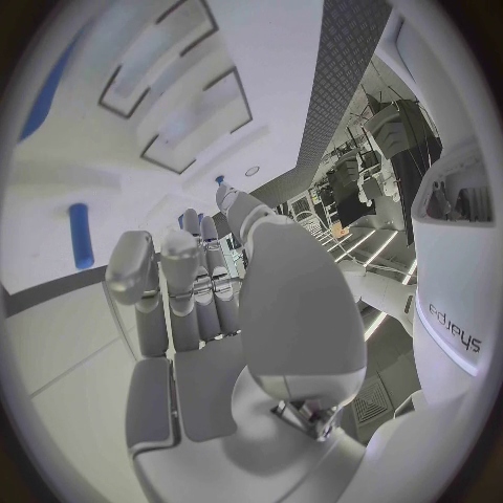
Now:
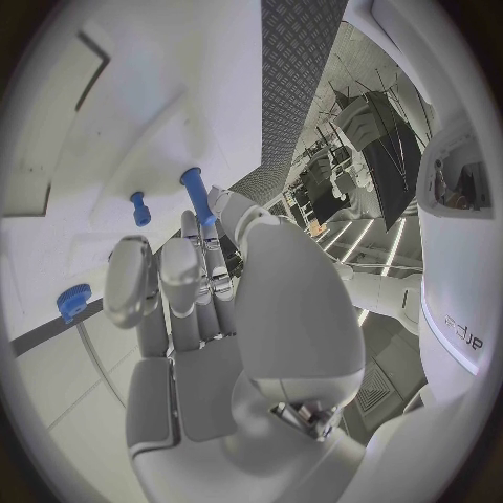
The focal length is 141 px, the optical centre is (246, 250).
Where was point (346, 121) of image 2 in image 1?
[377, 126]
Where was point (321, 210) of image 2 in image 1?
[345, 212]
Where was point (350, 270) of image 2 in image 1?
[362, 269]
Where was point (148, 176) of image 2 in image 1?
[227, 164]
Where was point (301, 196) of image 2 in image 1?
[326, 195]
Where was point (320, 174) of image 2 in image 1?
[347, 176]
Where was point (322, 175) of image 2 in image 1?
[349, 177]
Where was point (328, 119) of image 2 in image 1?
[359, 122]
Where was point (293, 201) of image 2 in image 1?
[318, 199]
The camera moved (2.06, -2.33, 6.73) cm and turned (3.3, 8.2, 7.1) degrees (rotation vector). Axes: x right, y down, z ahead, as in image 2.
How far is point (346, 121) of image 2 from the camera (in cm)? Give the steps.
Same point in image 1: (377, 126)
Lens distortion: too large to triangulate
Estimated depth ~ 89.4 cm
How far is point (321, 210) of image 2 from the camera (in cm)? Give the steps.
Same point in image 1: (345, 212)
Lens distortion: too large to triangulate
Estimated depth ~ 233.2 cm
